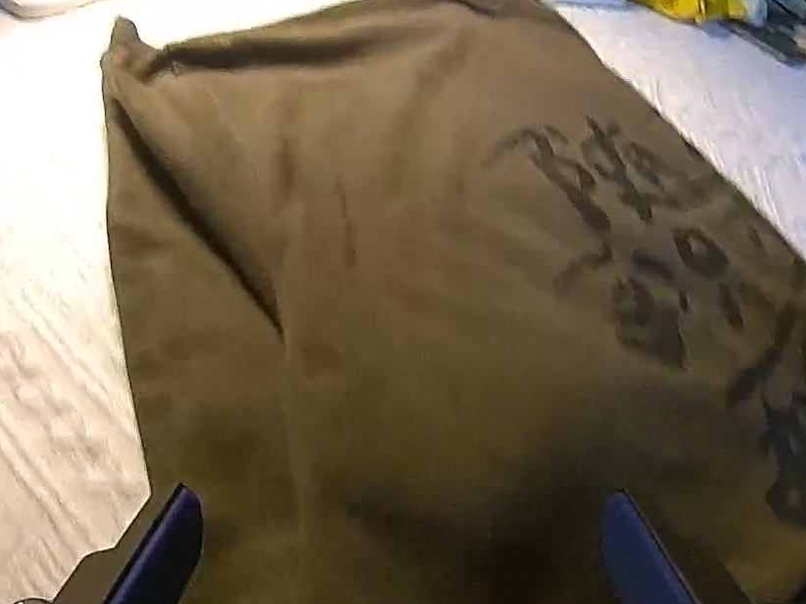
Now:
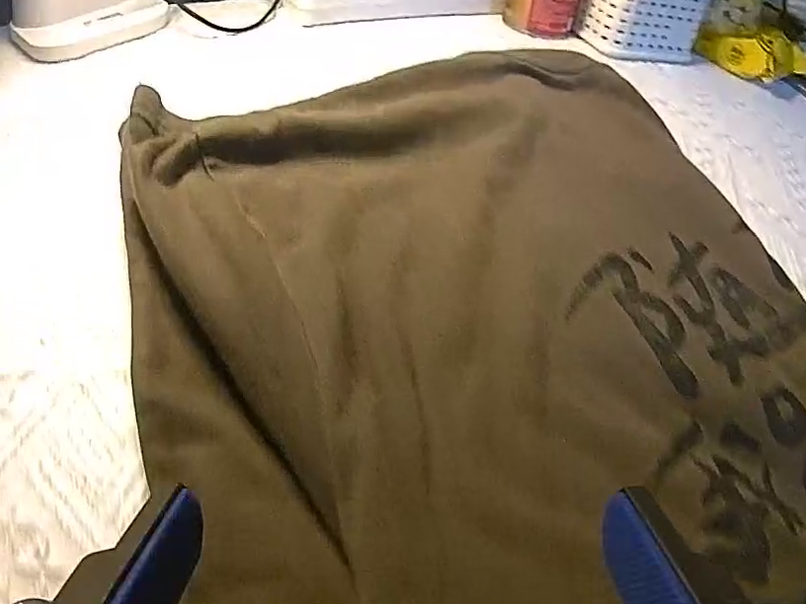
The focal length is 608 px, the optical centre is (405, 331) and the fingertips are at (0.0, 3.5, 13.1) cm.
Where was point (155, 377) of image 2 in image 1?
[126, 211]
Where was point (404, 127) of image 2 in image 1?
[347, 42]
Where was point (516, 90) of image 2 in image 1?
[447, 14]
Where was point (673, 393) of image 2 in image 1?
[583, 225]
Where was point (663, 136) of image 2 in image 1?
[584, 50]
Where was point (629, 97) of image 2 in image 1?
[553, 20]
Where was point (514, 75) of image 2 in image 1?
[445, 3]
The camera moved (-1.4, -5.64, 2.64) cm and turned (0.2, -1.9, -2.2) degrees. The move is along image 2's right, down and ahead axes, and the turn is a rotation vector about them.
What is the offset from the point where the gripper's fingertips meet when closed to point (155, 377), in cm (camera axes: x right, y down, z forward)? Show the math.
Match in image 1: (126, 211)
Lens distortion: too large to triangulate
Depth ≈ 16.1 cm
Right of the camera ≈ -7.0 cm
Down from the camera ≈ 1.3 cm
Offset = (right, down, depth) - fingertips = (-7.0, 1.3, 16.1) - (0.0, 3.5, 13.1) = (-7.0, -2.2, 3.0) cm
Would the fingertips close on that exact spot? no
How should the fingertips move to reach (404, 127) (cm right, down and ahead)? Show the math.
Match in image 1: (347, 42)
Lens distortion: too large to triangulate
Depth ≈ 25.6 cm
Right of the camera ≈ 0.0 cm
Down from the camera ≈ -8.9 cm
Offset = (right, down, depth) - fingertips = (0.0, -8.9, 25.6) - (0.0, 3.5, 13.1) = (0.0, -12.4, 12.5) cm
Would the fingertips close on that exact spot? no
